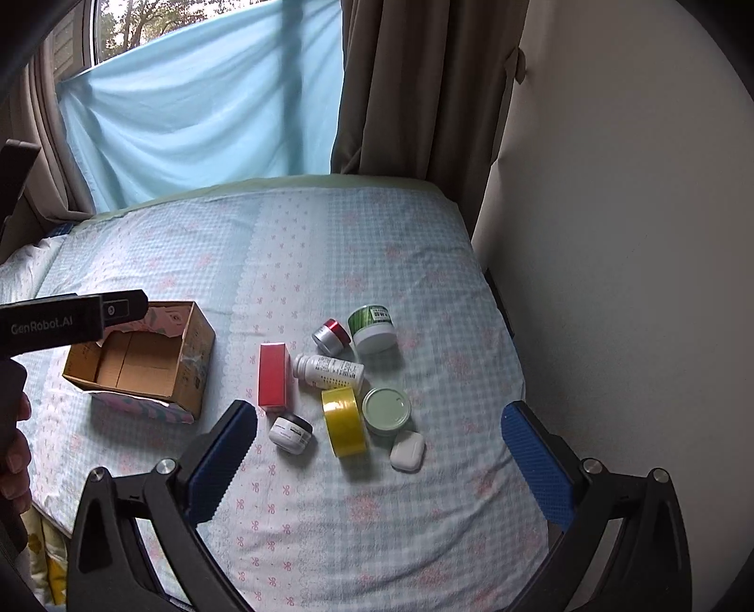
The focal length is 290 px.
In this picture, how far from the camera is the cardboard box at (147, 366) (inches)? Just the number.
16.7
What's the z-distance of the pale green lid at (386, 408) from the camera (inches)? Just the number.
15.6
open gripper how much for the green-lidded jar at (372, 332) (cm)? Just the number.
6.5
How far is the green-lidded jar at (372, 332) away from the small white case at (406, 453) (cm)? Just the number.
18.6
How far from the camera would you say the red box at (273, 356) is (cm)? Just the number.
43.0
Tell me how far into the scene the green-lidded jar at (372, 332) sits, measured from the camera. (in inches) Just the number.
17.1
